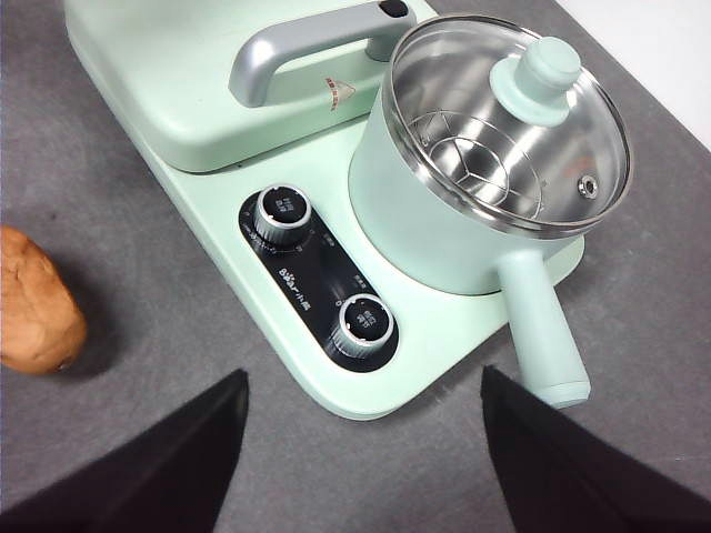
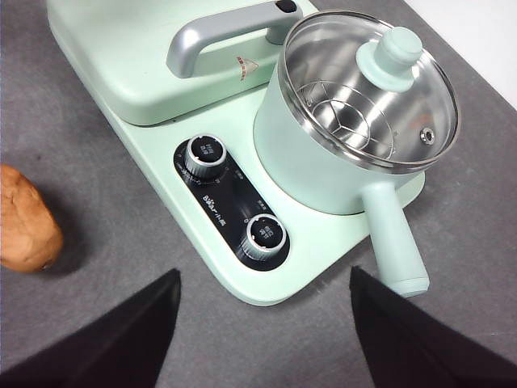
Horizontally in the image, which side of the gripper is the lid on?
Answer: right
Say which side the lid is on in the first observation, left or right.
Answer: right
